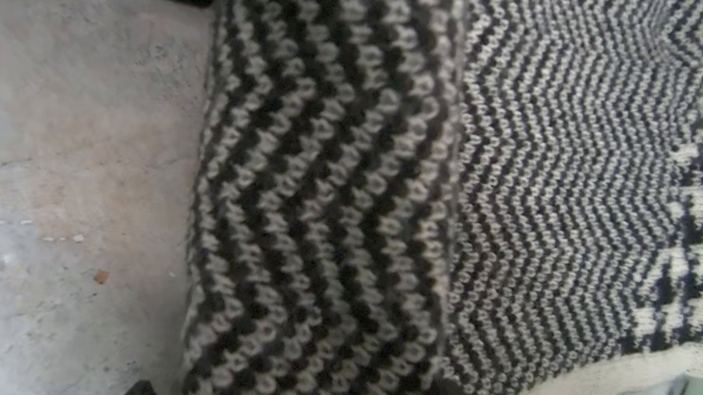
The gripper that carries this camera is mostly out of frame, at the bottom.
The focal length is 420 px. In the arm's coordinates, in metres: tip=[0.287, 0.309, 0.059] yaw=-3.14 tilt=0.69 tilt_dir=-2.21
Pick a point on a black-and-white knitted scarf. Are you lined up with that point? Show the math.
Black-and-white knitted scarf: at (326, 153)
Spot straight below the gripper: (301, 386)
Gap right in the image ≈ 0.001 m
Gap up in the image ≈ 0.049 m
Image right, in the arm's axes = (cos(yaw), sin(yaw)) = (cos(-3.14), sin(-3.14)) = (-1.000, -0.002)
Image up, in the arm's axes = (-sin(yaw), cos(yaw)) = (0.002, -1.000)
Move = gap right × image right + gap up × image up = 0.001 × (-1.000, -0.002) + 0.049 × (0.002, -1.000) = (-0.001, -0.049) m
Goal = tip + move = (0.287, 0.309) + (-0.001, -0.049) = (0.286, 0.260) m
Length of the move = √((-0.001)² + (-0.049)²) = 0.049 m
Lined up (within 0.02 m)? 0.049 ≥ 0.02, so no
